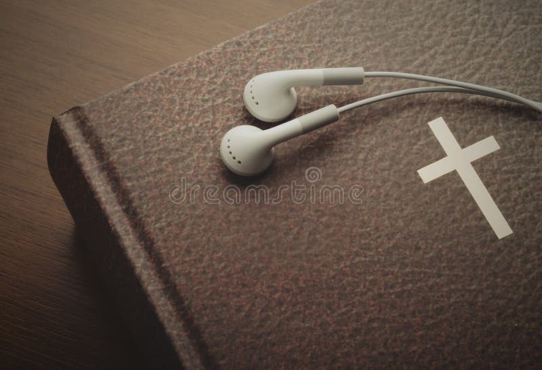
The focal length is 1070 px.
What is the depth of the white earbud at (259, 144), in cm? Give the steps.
Endpoints: (220, 145), (338, 119)
Real size ≈ 3.5 cm
Size in the image = sqrt((338 - 220)^2 + (145 - 119)^2) = 121 px
Depth = focal length * real size / size in the image = 1070 * 3.5 / 121 = 31.0 cm
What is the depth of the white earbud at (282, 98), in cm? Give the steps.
Endpoints: (243, 96), (363, 82)
Real size ≈ 3.6 cm
Size in the image = sqrt((363 - 243)^2 + (96 - 82)^2) = 121 px
Depth = focal length * real size / size in the image = 1070 * 3.6 / 121 = 31.8 cm
